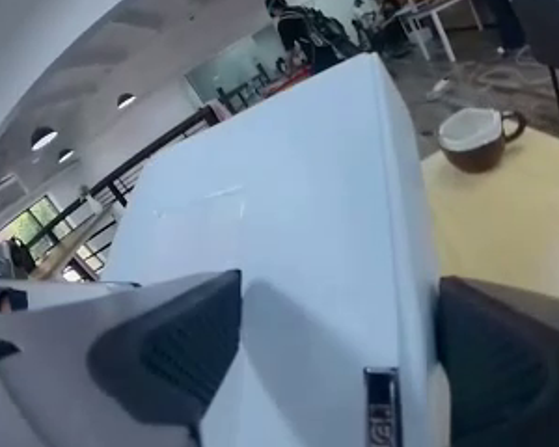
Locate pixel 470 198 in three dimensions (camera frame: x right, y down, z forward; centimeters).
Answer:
(26.1, -2.2, 33.5)

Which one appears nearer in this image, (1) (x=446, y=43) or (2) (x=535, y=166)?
(2) (x=535, y=166)

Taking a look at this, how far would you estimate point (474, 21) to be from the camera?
118.60 inches

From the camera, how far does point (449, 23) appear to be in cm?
359.9

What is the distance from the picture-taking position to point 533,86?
4.554 feet

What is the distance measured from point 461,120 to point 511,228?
18.9cm

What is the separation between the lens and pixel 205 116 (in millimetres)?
2333

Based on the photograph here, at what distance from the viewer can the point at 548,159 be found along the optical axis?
0.27 metres

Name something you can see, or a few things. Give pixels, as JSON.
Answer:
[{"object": "small dark tag", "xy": [382, 427]}]

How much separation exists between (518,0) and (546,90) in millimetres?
1080

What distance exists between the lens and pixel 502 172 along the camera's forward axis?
1.051 ft

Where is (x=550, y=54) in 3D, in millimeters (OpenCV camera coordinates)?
(1229, -697, 742)

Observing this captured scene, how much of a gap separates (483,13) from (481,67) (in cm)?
189.2

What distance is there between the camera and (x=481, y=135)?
0.30 metres

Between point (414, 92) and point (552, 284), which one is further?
point (414, 92)

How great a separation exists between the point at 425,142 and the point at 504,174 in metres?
1.78

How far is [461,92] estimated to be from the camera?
2008mm
